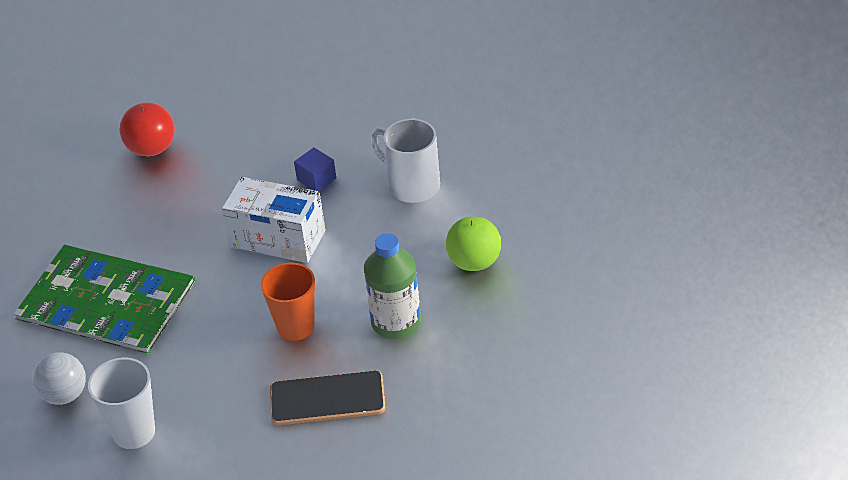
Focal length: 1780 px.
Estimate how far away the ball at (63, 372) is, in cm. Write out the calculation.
Real size ≈ 6.5 cm
Opposite edges: (40, 396), (77, 359)
Apparent size = √((77 − 40)² + (396 − 359)²) = 52 px
Depth = focal length × real size ÷ apparent size = 1780 × 6.5 ÷ 52 = 222.5 cm
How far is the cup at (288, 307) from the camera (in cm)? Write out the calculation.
Real size ≈ 10.0 cm
Opposite edges: (288, 263), (288, 339)
Apparent size = 339 − 263 = 76 px
Depth = focal length × real size ÷ apparent size = 1780 × 10.0 ÷ 76 = 234.2 cm
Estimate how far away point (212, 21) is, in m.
2.84
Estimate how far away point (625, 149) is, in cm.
255.9
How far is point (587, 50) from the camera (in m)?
2.72
